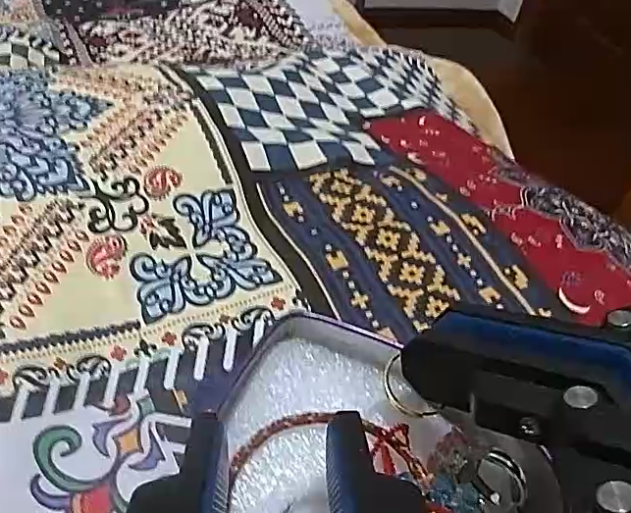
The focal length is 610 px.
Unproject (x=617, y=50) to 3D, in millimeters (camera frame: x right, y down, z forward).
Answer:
(954, -651, 1652)

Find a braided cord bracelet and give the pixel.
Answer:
(270,434)

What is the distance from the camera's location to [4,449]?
0.151 meters

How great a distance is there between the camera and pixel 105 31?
0.495 metres

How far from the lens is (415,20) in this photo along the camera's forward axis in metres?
1.901

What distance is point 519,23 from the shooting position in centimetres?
199.1

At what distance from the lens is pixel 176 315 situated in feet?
0.656

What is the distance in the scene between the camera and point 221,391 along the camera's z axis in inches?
7.26

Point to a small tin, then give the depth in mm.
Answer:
(329, 333), 173 mm

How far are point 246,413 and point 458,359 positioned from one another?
0.058 m

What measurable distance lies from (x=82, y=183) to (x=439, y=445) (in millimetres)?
156

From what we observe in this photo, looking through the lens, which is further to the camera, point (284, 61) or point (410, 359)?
point (284, 61)

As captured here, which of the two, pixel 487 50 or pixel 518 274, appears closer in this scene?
pixel 518 274

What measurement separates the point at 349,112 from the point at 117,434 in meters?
0.230

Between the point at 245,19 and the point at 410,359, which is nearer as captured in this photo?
the point at 410,359

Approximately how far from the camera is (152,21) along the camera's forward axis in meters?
0.526

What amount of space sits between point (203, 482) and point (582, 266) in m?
0.212

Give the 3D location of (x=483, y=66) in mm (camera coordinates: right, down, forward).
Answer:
(564, -636, 1895)

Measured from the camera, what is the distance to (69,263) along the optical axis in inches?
7.68
